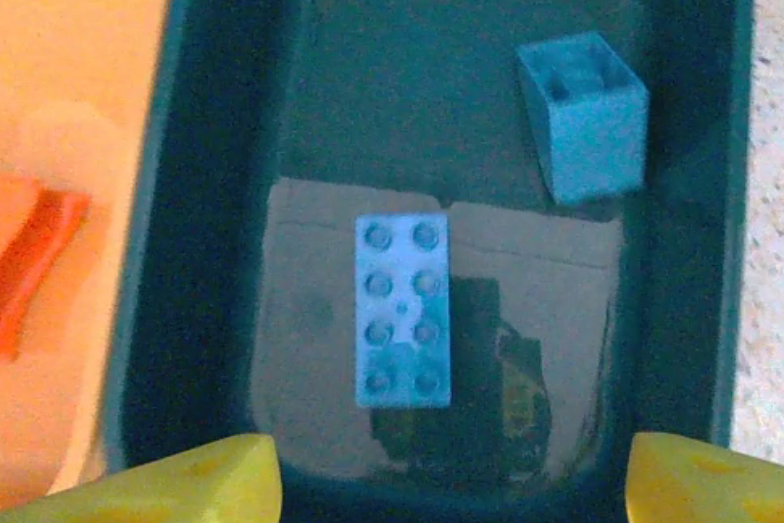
**Question:** Viewing this photo on a small screen that starts at the top and scrolls down, which of the light blue block located at (583, 115) or the flat light blue brick located at (404, 310) comes into view last?
**Answer:** The flat light blue brick

**Question:** A pointer held at the flat light blue brick located at (404, 310) should indicate the light blue block located at (583, 115). Which way in the image does it aim horizontally, right or left?
**Answer:** Right

**Question:** Which is horizontally closer to the image's right edge, the light blue block located at (583, 115) or the flat light blue brick located at (404, 310)?
**Answer:** The light blue block

